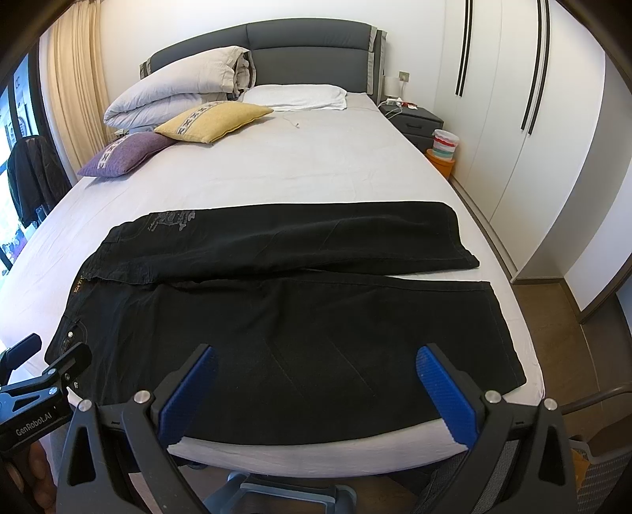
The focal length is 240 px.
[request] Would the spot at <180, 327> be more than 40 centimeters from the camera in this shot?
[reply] no
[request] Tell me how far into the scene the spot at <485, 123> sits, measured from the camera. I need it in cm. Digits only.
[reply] 121.9
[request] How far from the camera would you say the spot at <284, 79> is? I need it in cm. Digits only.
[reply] 139.6
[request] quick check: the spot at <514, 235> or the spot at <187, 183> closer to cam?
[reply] spot at <187, 183>
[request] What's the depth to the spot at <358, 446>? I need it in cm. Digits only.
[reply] 20.3
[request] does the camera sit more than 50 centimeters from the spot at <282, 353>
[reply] no
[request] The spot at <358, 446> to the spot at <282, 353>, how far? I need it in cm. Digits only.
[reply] 13.3
